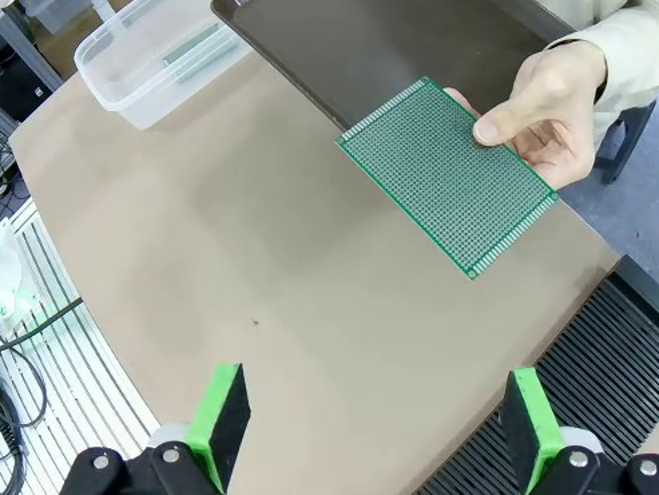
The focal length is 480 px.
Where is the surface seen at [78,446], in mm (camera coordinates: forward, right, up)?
(712, -447, -345)

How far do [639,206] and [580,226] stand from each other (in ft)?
3.816

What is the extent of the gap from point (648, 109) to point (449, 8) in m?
1.026

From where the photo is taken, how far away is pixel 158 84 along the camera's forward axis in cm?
64.0

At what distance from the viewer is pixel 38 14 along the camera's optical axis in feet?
4.783

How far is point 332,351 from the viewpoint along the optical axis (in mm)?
580

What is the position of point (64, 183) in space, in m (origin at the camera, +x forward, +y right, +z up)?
(0.718, -0.447, 0.105)

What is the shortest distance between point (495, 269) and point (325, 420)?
0.934 ft

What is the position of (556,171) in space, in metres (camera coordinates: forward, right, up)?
(0.299, 0.155, 0.052)

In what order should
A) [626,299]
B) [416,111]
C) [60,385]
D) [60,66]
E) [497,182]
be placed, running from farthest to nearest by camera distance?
[60,66], [60,385], [626,299], [416,111], [497,182]

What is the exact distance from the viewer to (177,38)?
2.594 ft

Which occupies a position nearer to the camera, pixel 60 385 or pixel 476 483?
pixel 476 483

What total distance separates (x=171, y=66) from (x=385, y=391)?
1.755 ft

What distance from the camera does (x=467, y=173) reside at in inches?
11.21

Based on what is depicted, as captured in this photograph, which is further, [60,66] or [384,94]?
[60,66]

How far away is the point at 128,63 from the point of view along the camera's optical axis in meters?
0.774

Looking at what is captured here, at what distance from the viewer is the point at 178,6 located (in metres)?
0.759

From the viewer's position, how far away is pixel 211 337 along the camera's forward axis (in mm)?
605

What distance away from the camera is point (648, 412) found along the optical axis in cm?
47.8

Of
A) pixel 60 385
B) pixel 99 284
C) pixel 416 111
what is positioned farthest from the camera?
pixel 60 385

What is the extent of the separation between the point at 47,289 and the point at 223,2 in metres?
0.626

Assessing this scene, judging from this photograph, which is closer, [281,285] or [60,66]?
[281,285]

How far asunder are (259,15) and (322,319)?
38.0 centimetres
